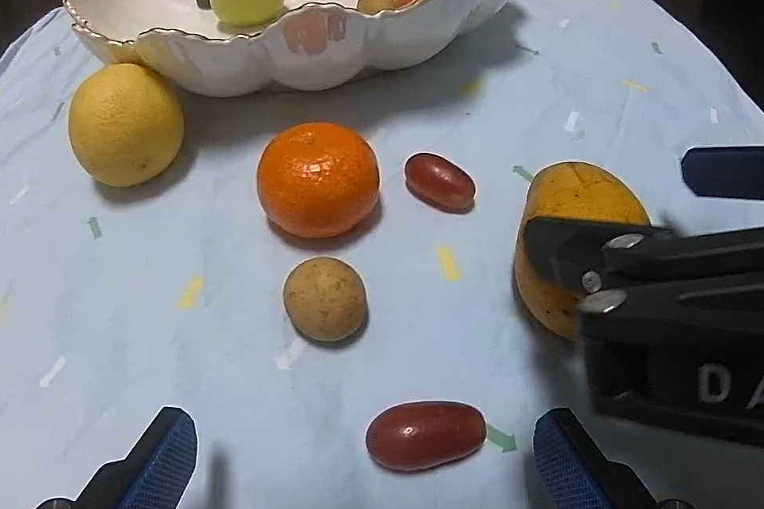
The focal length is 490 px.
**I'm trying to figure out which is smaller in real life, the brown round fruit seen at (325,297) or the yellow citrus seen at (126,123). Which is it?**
The brown round fruit

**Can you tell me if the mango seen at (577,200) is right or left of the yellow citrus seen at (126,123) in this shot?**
Right

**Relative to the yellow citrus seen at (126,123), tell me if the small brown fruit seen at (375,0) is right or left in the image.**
Right

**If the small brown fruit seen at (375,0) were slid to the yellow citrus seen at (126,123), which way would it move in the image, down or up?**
Down

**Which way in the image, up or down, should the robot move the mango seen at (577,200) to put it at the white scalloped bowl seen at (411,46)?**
Up

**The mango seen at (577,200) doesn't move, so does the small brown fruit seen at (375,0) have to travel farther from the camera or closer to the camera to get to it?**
Closer

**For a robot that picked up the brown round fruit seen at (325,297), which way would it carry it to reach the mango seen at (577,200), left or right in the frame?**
Right

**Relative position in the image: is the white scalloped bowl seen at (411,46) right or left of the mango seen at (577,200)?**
Left

